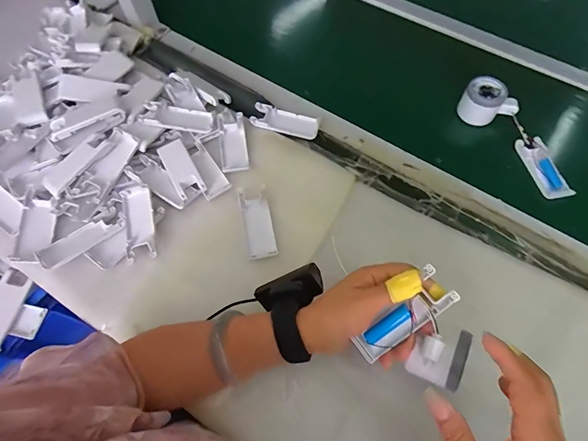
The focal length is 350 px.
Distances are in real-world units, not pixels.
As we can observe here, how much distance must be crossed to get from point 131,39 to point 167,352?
0.551 metres

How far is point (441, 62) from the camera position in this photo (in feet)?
2.407

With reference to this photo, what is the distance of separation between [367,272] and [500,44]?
2.151 feet

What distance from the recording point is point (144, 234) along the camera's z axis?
0.456 meters

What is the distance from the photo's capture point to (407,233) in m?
0.476

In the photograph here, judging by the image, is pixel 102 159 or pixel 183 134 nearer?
pixel 102 159

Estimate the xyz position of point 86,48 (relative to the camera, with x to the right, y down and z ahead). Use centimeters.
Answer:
(-33.6, -27.9, 58.0)

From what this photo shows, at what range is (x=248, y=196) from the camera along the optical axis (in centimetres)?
48.0

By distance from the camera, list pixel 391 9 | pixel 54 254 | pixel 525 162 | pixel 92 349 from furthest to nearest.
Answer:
pixel 391 9 → pixel 525 162 → pixel 54 254 → pixel 92 349

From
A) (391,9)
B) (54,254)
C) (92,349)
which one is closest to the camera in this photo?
(92,349)

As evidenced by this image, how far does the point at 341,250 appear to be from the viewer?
0.466 metres

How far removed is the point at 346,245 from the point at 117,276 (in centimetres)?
29.3

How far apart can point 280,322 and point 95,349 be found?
6.90 inches

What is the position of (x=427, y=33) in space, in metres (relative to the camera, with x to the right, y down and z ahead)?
(0.272, -0.380, 0.706)

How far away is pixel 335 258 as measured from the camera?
0.463m

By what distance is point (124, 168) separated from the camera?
491 mm

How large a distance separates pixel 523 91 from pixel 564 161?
166mm

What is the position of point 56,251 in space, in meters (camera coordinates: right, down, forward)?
(-0.301, 0.039, 0.454)

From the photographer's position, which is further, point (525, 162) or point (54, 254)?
point (525, 162)

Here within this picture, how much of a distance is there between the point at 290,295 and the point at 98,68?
1.617 feet

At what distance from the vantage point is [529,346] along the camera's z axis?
44.6 centimetres

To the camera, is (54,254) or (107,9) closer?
(54,254)

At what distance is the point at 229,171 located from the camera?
1.643 feet
